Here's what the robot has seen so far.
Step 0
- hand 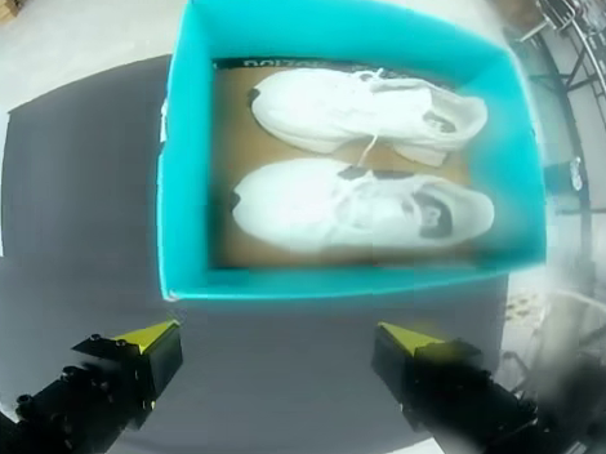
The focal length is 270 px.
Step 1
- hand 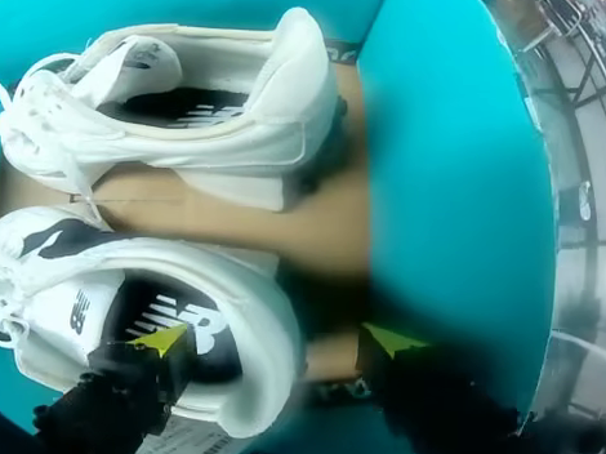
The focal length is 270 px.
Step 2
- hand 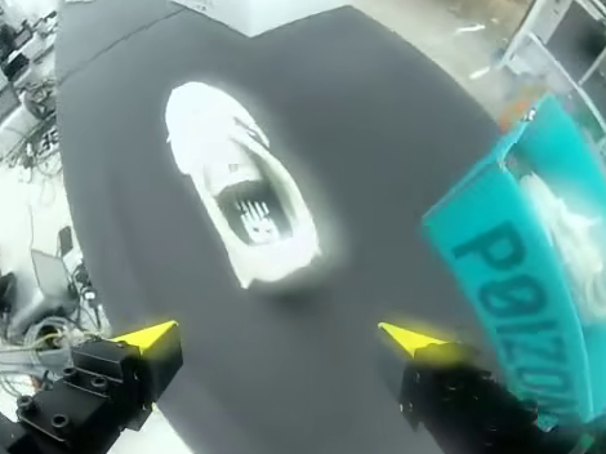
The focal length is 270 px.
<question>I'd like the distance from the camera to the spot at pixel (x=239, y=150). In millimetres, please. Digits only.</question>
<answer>250</answer>
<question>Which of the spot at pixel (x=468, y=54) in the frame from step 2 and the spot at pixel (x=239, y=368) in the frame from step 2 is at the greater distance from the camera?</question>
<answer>spot at pixel (x=468, y=54) in the frame from step 2</answer>
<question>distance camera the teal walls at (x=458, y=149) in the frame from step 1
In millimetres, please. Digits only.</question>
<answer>99</answer>
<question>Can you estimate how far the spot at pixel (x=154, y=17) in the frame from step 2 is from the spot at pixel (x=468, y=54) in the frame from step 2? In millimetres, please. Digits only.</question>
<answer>2503</answer>
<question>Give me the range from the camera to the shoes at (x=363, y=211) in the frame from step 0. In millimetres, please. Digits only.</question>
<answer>258</answer>
